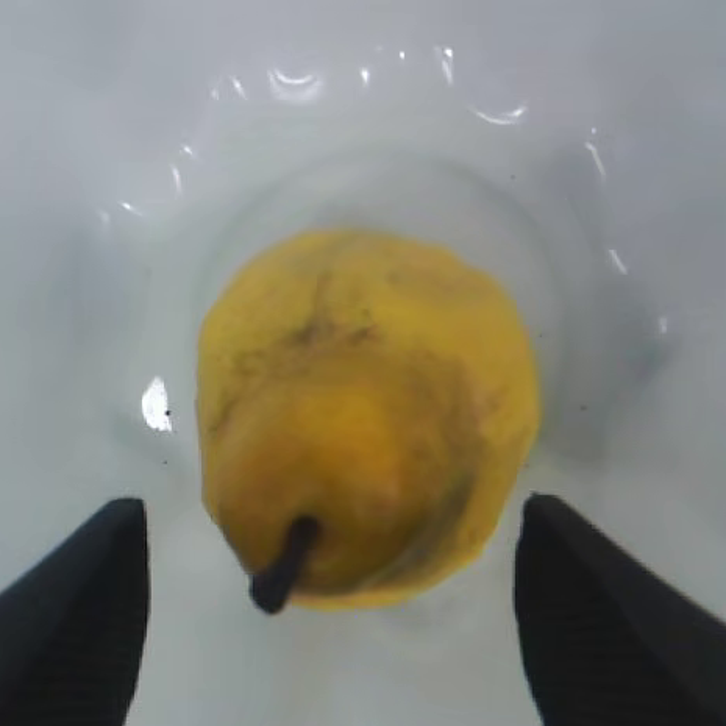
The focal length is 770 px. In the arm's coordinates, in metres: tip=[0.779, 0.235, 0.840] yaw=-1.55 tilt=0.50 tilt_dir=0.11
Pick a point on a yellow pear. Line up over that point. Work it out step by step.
Yellow pear: at (367, 412)
Going straight down, the gripper lands at: (332, 551)
Offset right in the image ≈ 0.005 m
Offset up in the image ≈ 0.021 m
Image right, in the arm's axes = (cos(yaw), sin(yaw)) = (cos(-1.55), sin(-1.55)) = (0.021, -1.000)
Image up, in the arm's axes = (-sin(yaw), cos(yaw)) = (1.000, 0.021)
Move = offset right * image right + offset up * image up = 0.005 * (0.021, -1.000) + 0.021 * (1.000, 0.021) = (0.021, -0.005) m
New position = tip + move = (0.779, 0.235) + (0.021, -0.005) = (0.800, 0.230) m
Length of the move = sqrt(0.021^2 + (-0.005)^2) = 0.022 m
Lined up before the move (within 0.02 m)? 0.022 >= 0.02, so no
